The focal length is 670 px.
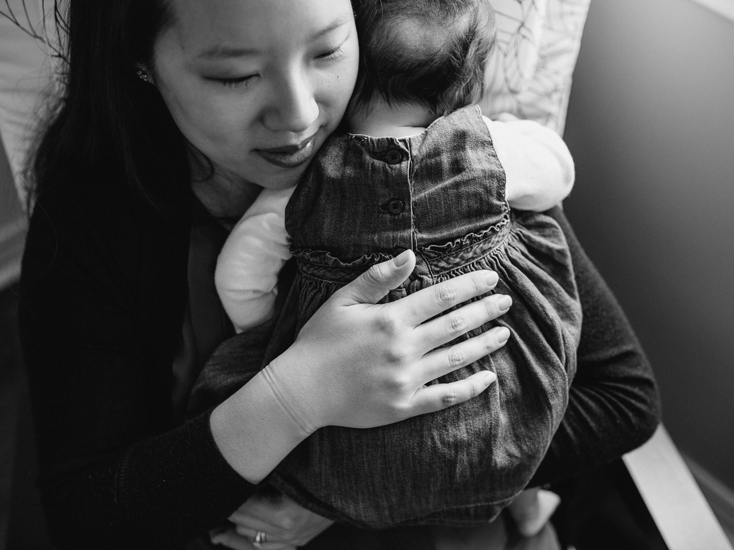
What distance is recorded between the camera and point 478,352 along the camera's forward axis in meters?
0.75

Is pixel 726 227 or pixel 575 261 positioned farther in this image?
pixel 726 227

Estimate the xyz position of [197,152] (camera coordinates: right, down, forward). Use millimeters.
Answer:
(-222, -161, 883)

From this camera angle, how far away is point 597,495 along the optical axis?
988 mm

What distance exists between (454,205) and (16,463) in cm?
79

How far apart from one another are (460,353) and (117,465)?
0.43 meters

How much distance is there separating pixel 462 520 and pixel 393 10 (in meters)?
0.62

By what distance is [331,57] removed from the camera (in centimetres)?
71

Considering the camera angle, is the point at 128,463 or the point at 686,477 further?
the point at 686,477

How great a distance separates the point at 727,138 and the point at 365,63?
623 mm

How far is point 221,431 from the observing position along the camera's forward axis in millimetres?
769

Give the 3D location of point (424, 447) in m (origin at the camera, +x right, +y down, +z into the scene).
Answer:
(0.06, 0.19, 0.74)

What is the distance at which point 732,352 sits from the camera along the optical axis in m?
1.18

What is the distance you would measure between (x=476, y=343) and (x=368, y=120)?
293mm

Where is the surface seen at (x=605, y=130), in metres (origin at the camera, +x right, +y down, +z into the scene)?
(0.43, -0.26, 1.21)

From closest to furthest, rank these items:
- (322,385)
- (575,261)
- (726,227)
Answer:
1. (322,385)
2. (575,261)
3. (726,227)

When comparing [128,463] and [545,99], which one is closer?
[128,463]

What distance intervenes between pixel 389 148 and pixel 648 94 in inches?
23.9

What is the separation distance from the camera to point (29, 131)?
1045 millimetres

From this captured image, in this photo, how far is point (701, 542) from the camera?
0.89 m

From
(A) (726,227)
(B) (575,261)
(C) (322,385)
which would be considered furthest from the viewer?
(A) (726,227)

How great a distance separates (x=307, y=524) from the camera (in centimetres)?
86

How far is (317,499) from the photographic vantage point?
799 millimetres
